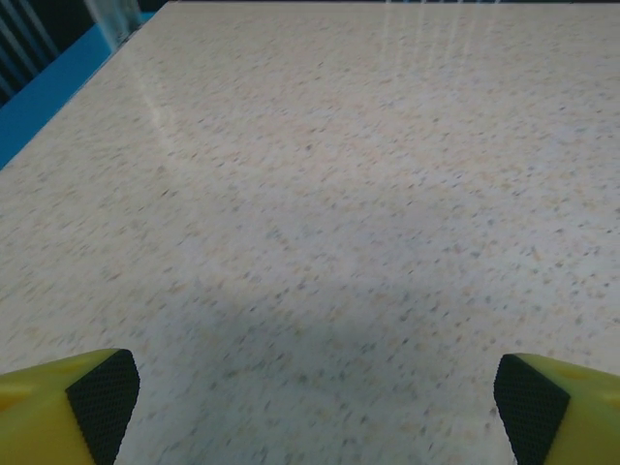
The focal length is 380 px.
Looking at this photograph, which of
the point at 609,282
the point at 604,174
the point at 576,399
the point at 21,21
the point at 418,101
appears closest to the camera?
the point at 576,399

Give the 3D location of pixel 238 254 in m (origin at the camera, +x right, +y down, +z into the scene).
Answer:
(-0.040, 0.013, 0.214)

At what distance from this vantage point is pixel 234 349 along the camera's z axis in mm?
179

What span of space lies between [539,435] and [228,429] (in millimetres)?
123

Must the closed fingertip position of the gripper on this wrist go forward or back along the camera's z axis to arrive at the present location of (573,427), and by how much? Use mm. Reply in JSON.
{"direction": "back", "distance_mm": 27}

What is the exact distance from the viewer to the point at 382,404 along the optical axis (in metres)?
0.159

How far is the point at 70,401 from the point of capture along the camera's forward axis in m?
0.069

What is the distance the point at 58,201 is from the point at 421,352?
24.6cm

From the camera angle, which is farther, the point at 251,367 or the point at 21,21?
the point at 21,21

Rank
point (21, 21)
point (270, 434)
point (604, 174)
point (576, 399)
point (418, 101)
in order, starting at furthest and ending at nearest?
1. point (21, 21)
2. point (418, 101)
3. point (604, 174)
4. point (270, 434)
5. point (576, 399)

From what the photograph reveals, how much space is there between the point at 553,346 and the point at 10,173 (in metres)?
0.359

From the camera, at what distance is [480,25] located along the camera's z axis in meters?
0.359

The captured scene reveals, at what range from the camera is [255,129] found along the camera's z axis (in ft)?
0.930

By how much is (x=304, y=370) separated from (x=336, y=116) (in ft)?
0.627

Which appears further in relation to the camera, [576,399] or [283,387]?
[283,387]

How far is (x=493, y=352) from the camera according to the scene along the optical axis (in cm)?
16.9

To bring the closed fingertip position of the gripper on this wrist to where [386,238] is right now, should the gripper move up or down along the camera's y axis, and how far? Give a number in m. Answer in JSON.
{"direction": "up", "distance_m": 0.030}

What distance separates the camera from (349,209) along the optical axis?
227 millimetres

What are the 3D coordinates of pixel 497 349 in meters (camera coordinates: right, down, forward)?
(0.085, 0.053, 0.170)

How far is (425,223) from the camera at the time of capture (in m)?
0.217

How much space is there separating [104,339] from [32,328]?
42 millimetres

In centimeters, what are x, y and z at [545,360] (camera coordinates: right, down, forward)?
(5.2, 2.8, 8.2)

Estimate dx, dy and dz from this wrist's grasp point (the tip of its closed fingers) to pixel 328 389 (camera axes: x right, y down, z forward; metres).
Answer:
(0.007, 0.035, 0.072)

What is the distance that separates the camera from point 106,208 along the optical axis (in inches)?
9.60

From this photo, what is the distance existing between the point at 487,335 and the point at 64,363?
0.166 m

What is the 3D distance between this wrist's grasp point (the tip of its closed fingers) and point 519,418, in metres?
0.047

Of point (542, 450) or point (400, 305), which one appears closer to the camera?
point (542, 450)
